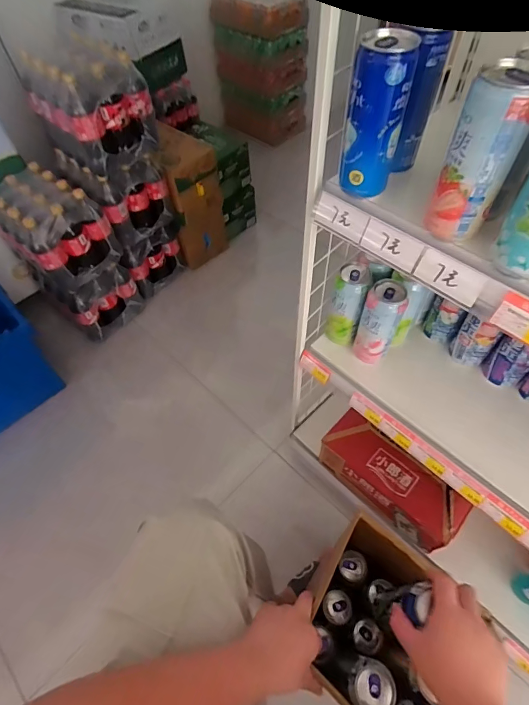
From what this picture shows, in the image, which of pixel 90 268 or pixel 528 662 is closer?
pixel 528 662

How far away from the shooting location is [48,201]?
109.9 centimetres

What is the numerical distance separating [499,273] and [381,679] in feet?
1.812

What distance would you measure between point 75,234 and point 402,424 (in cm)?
102.1

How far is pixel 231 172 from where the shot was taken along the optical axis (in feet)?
5.015

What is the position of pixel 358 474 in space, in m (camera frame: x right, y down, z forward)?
(0.216, 0.281, 0.895)

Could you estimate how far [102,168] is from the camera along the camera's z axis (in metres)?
1.116

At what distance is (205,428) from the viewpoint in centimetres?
170.5

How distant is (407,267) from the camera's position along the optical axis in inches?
17.21

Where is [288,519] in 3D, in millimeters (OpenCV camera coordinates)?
(73, 504, 1174)

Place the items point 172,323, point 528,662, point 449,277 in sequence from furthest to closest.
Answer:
1. point 172,323
2. point 528,662
3. point 449,277

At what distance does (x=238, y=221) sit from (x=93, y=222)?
0.691 meters

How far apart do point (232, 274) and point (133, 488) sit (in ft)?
3.400

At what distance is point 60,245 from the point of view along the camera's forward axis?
1.112m

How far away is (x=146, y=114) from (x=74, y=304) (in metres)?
0.622

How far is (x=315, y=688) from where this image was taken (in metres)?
0.525

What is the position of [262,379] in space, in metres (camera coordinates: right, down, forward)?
(-0.008, 0.115, 1.661)

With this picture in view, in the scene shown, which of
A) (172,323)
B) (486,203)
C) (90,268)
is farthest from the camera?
(172,323)

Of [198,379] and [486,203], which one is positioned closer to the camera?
[486,203]

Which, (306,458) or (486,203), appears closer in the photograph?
(486,203)

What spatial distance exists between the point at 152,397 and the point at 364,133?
4.633ft

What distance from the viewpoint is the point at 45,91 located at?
1.083 m

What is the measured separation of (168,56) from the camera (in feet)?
4.805
